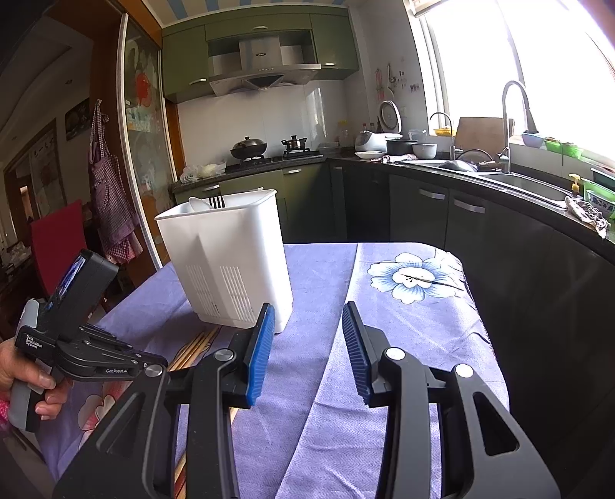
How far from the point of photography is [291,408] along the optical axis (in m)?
0.179

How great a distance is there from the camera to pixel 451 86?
3.490 ft

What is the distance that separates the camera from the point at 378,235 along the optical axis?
1311 millimetres

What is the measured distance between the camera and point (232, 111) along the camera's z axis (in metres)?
1.932

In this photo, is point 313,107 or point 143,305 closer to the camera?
point 143,305

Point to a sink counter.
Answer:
(500, 180)

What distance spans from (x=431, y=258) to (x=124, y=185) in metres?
1.481

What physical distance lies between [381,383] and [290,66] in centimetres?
213.0

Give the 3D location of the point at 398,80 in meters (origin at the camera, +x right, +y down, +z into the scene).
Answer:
(0.719, -1.341, 1.358)

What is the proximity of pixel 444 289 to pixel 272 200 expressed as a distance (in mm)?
258

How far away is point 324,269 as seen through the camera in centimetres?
39.4

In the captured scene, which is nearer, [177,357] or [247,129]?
[177,357]

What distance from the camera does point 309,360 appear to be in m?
0.229

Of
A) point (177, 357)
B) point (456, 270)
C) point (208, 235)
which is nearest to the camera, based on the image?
point (208, 235)

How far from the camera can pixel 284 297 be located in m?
0.268

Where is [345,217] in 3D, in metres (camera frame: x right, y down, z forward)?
(0.304, -0.271, 1.767)

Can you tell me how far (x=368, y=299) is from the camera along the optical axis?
1.003ft

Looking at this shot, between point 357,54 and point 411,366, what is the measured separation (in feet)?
8.097
